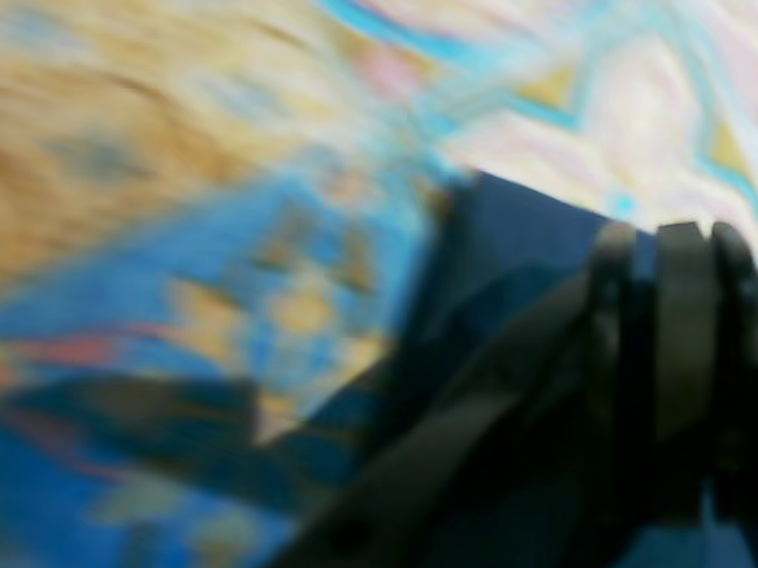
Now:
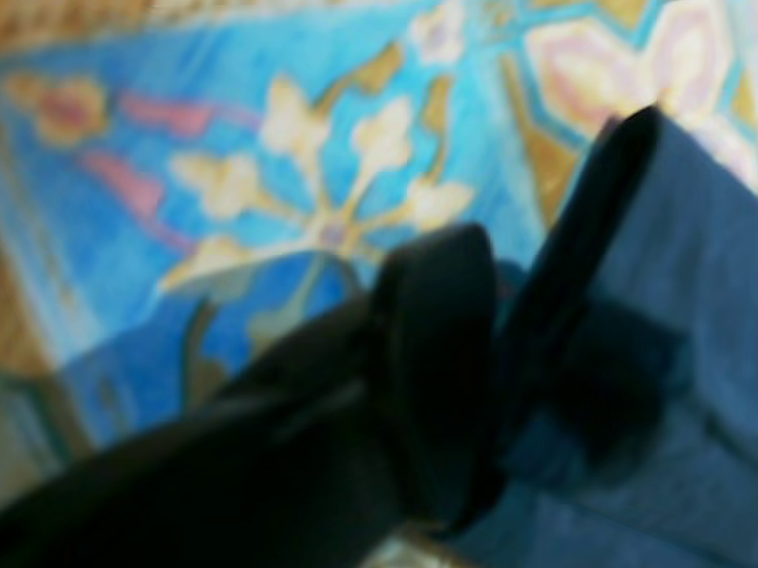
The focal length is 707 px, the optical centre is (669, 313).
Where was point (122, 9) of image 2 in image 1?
[10, 254]
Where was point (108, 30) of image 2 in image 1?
[0, 278]
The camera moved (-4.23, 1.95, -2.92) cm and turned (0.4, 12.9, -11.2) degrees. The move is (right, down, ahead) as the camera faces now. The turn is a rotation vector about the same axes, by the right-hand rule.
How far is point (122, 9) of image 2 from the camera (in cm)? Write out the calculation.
Same point in image 1: (10, 254)
Lens distortion: too large to triangulate
Depth ≈ 12.7 cm
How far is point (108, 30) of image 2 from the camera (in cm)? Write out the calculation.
Same point in image 1: (0, 278)
Lens distortion: too large to triangulate
Depth ≈ 12.6 cm
